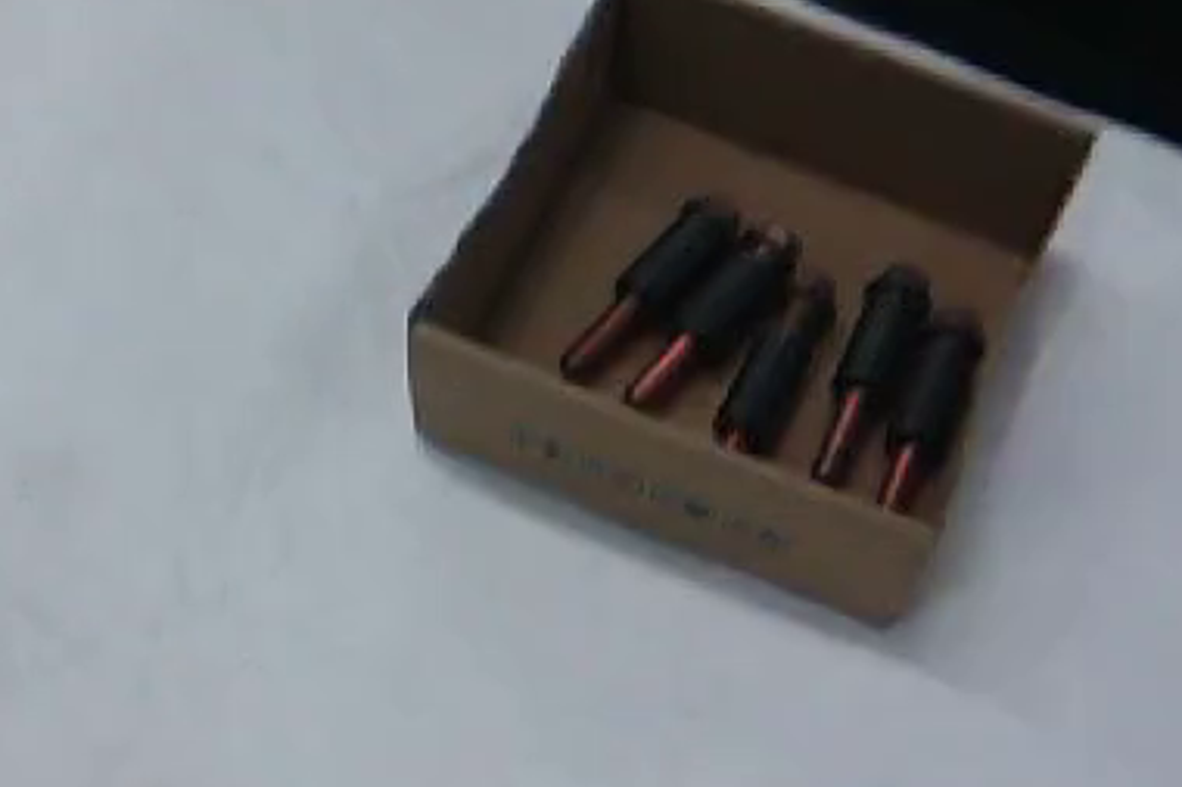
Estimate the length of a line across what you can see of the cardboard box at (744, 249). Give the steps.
Real size ≈ 16.4 cm
Endpoints: (636, 531), (831, 26)
Apparent size = √((831 − 636)² + (531 − 26)²) = 541 px
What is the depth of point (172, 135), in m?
0.477
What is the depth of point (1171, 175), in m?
0.492
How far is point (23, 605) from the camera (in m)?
0.408
